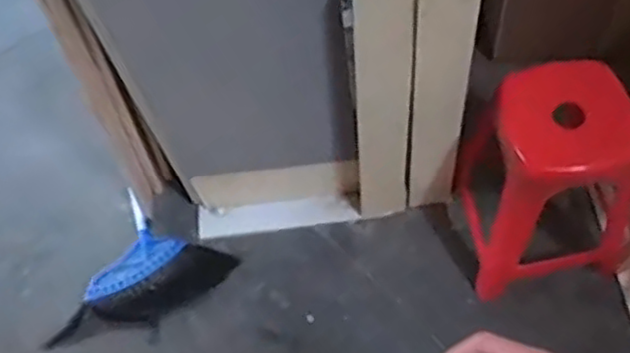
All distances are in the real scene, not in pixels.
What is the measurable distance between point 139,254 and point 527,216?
2.911ft

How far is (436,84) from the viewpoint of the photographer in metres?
1.247

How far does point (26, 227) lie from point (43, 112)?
0.950 ft

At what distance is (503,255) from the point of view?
149.1 cm

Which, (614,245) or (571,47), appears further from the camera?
(571,47)

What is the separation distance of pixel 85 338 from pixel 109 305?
0.282 feet

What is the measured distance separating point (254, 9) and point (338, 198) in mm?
542

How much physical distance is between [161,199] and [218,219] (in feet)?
0.458

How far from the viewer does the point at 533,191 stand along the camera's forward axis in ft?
4.569

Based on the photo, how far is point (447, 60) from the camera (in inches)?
47.04

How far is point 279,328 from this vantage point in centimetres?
154.0

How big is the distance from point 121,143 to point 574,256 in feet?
3.302

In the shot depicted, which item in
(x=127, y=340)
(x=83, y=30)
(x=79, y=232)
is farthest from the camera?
(x=79, y=232)

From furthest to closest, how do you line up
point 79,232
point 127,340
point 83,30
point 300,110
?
point 79,232
point 127,340
point 300,110
point 83,30

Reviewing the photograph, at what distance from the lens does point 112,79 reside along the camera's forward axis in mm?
1400

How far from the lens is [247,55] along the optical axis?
52.58 inches

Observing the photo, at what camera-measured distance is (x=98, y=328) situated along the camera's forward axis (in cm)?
159.4

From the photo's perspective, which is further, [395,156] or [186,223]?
[186,223]

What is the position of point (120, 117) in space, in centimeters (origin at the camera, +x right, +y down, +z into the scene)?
(-38.2, -11.4, 146.8)

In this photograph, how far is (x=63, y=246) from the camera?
5.794 ft

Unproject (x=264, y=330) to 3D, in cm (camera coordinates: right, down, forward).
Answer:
(-11.3, 35.1, 157.3)

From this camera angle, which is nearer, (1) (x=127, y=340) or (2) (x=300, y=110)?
(2) (x=300, y=110)

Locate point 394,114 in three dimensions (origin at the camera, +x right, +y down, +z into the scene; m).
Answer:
(0.157, -0.120, 1.350)
